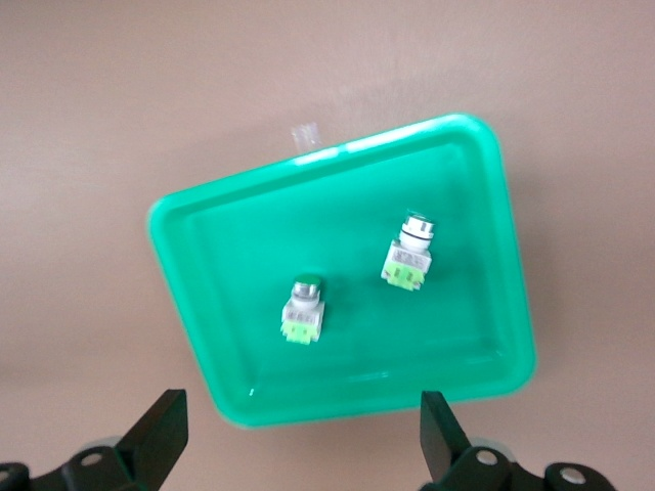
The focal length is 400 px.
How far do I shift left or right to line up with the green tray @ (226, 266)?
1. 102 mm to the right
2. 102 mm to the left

2

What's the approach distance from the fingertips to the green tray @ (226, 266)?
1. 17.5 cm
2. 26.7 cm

2

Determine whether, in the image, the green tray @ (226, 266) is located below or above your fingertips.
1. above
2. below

1

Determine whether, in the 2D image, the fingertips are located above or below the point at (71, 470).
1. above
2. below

1

